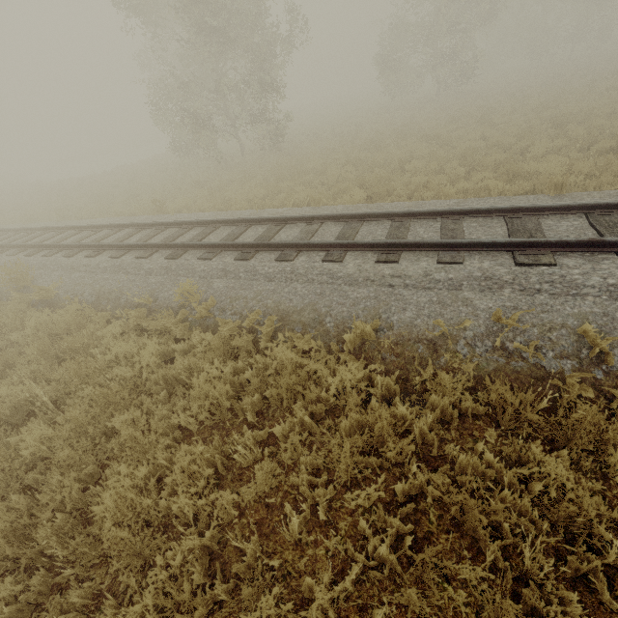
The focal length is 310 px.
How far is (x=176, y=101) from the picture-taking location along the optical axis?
18203mm

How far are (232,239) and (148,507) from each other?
6117 mm

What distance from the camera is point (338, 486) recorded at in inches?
130

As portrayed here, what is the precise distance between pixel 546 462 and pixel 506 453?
0.40 metres

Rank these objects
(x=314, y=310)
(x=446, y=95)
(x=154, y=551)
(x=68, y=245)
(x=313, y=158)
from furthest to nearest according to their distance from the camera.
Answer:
(x=446, y=95) > (x=313, y=158) > (x=68, y=245) > (x=314, y=310) > (x=154, y=551)

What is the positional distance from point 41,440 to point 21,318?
4.80 metres

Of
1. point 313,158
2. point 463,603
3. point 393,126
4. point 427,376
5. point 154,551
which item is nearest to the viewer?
point 463,603

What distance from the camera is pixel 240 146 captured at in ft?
68.2

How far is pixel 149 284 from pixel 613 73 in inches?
1202

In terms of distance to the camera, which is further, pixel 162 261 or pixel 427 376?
pixel 162 261

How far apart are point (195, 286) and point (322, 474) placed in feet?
13.6

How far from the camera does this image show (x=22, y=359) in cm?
611

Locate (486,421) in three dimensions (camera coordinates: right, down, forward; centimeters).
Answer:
(215, 136, 375)

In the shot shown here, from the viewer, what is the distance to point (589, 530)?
2.59m

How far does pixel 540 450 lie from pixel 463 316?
1.93 meters

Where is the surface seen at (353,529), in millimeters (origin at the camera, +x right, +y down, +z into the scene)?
(451, 2215, 3102)

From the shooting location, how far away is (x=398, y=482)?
10.3ft

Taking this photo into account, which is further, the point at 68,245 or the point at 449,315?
the point at 68,245

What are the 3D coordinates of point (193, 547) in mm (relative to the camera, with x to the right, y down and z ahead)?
(-1125, 2329, 3012)

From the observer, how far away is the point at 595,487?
289 cm

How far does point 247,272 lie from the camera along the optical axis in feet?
21.8

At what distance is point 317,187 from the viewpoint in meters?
12.7

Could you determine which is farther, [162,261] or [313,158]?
[313,158]
